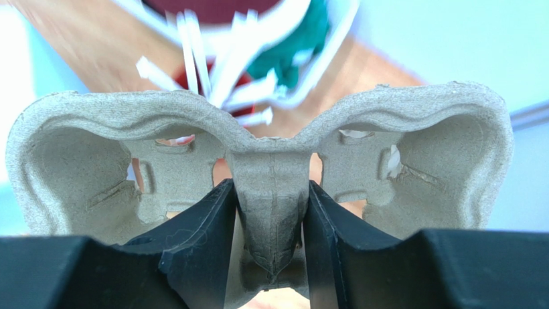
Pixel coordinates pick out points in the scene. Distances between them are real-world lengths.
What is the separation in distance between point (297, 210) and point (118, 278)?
7.9 centimetres

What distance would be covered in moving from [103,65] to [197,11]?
19.9 cm

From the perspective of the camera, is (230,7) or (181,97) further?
(230,7)

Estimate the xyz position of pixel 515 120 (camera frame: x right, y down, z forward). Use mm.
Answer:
(478, -67, 578)

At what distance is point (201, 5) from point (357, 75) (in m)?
0.334

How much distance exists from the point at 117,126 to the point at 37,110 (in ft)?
0.085

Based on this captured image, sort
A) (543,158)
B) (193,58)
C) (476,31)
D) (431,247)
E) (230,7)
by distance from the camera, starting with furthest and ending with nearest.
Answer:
(543,158), (476,31), (230,7), (193,58), (431,247)

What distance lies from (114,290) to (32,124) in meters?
0.089

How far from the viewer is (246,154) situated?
0.354ft

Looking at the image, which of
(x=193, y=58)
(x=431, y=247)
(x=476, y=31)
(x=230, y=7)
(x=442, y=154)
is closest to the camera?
(x=431, y=247)

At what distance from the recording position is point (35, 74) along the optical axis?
0.634 ft

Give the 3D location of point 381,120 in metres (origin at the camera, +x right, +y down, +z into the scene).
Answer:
(0.040, -0.013, 0.108)

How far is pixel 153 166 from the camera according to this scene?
0.156 meters

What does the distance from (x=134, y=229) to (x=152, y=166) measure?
3.7cm

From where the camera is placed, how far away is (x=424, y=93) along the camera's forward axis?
0.104m

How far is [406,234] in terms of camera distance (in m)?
0.157

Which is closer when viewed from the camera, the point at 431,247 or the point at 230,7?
the point at 431,247

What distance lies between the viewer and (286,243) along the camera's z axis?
119 mm

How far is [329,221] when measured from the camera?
89 millimetres

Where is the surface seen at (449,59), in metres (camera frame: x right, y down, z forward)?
(0.332, -0.181, 0.549)

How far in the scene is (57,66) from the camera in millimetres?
215

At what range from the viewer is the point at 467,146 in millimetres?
129

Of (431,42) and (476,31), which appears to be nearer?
(476,31)
